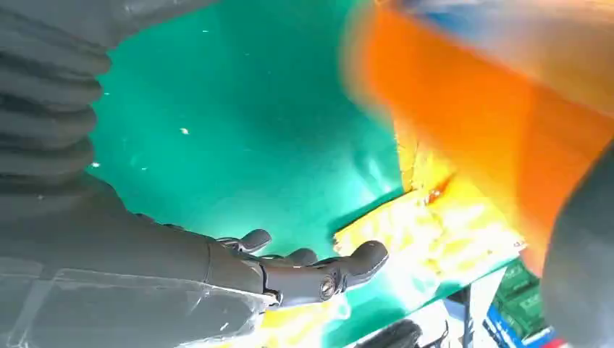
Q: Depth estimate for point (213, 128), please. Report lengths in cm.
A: About 23.8 centimeters from the camera.
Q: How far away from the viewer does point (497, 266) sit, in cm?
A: About 68.8 centimeters.
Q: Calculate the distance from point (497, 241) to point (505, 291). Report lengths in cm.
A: About 229.0 centimeters, straight-line.
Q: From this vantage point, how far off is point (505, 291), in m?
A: About 2.235 meters from the camera.
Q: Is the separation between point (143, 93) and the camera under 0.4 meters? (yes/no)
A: Yes.
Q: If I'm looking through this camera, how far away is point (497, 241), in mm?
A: Maybe 415 millimeters.
